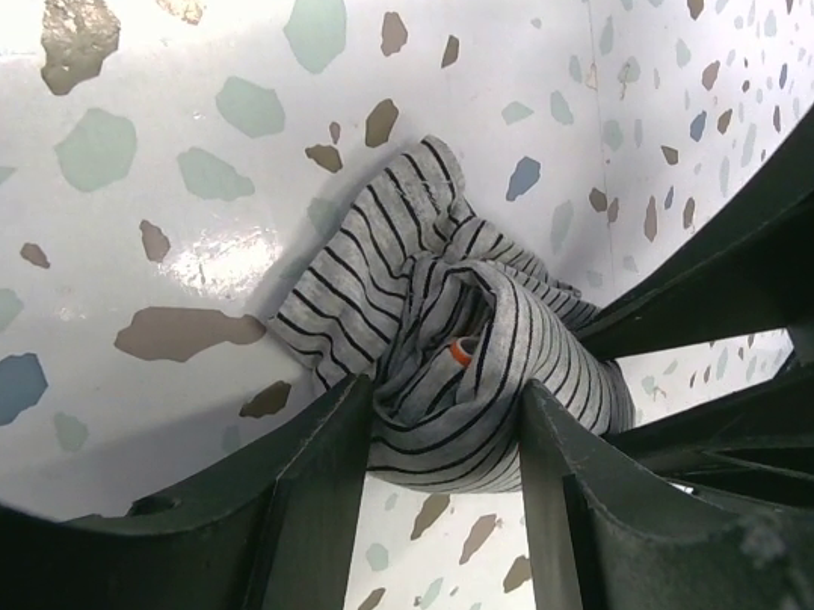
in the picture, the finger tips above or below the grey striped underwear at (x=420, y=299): below
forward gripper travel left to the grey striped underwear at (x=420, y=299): 2 cm
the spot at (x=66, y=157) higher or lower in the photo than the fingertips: higher
